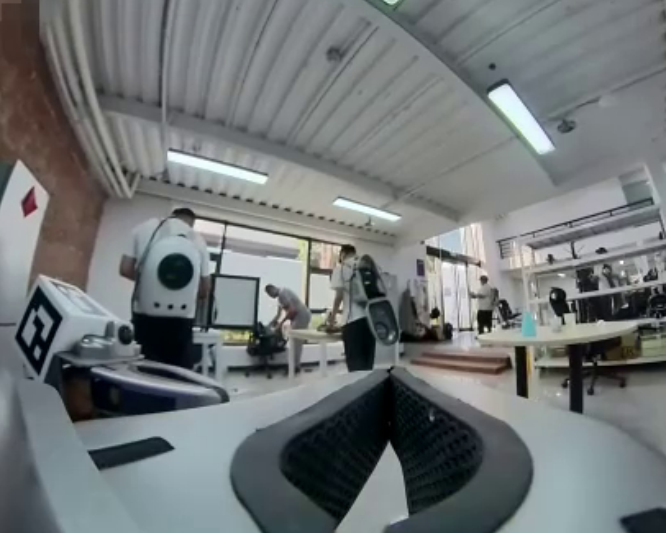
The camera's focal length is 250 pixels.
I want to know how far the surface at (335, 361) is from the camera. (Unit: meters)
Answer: 4.77 metres.
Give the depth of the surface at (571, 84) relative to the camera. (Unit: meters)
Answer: 1.26 metres.
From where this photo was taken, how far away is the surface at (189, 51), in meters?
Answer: 1.58 metres.
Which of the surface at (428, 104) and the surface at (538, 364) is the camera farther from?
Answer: The surface at (538, 364).
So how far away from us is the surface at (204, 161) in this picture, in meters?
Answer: 2.64 metres.
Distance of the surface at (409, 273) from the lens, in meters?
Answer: 6.08 metres.
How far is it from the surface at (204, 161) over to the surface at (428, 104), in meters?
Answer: 2.51 metres.
